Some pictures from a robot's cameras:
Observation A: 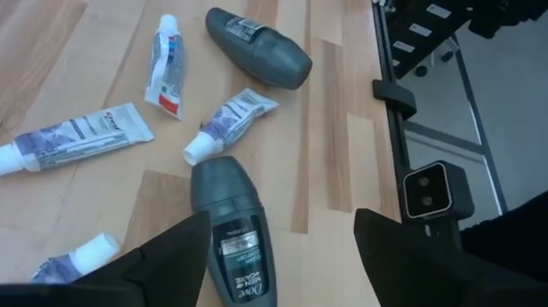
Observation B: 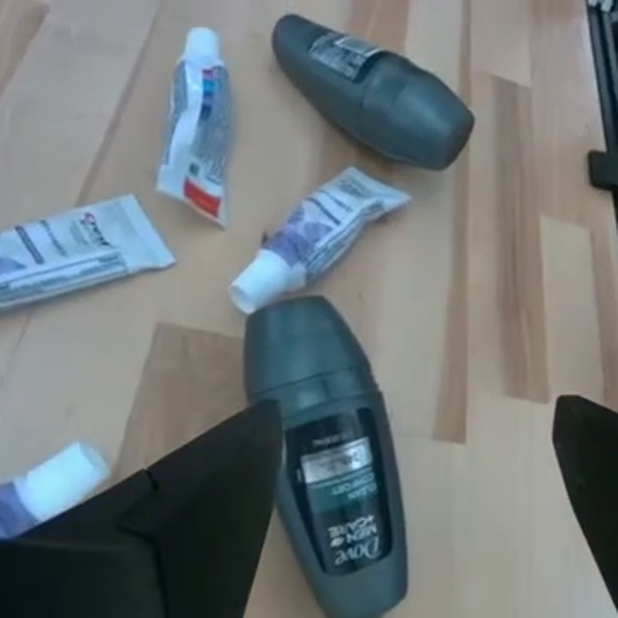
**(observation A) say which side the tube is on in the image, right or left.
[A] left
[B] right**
A

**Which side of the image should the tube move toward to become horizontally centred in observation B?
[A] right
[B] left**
A

